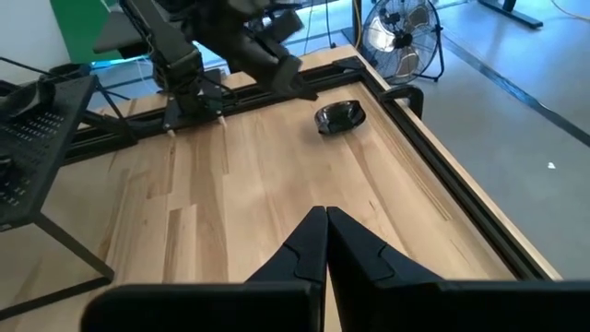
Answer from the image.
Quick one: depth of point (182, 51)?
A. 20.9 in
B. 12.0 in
A. 20.9 in
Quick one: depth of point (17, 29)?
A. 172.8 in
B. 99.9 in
B. 99.9 in
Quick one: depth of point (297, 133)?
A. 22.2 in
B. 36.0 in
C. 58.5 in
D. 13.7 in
A. 22.2 in
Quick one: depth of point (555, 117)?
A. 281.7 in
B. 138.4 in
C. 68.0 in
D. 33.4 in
C. 68.0 in
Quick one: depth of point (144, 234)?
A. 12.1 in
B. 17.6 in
B. 17.6 in
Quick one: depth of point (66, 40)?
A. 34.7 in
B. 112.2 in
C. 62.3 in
B. 112.2 in
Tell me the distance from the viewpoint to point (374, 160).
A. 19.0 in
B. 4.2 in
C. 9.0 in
A. 19.0 in
